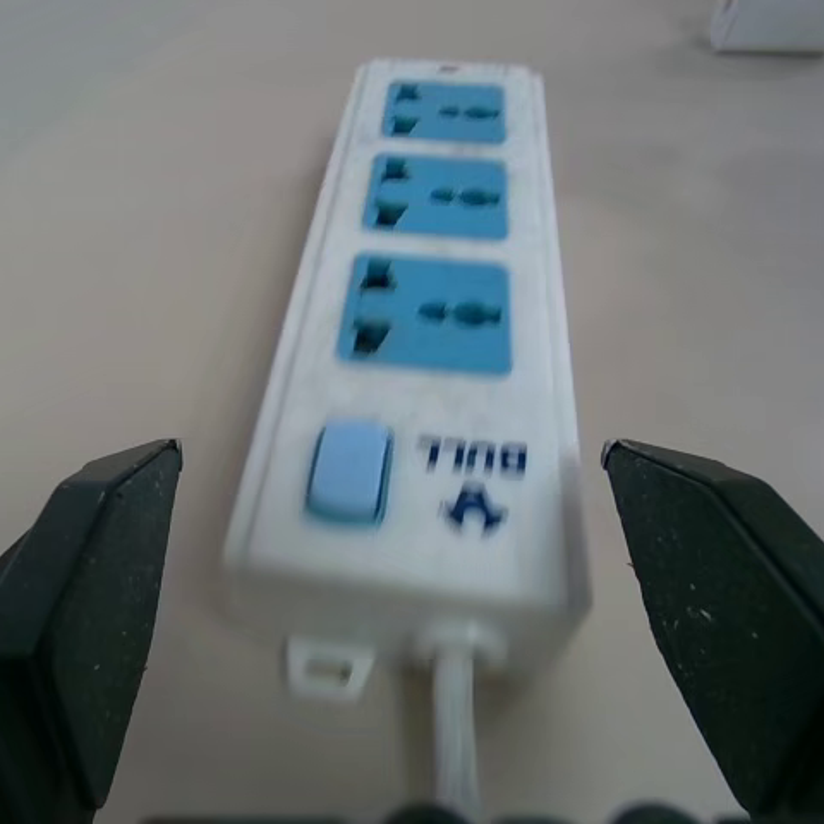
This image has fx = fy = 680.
Edge to edge, the pale blue switch at (347, 472) spans 1 centimetre.
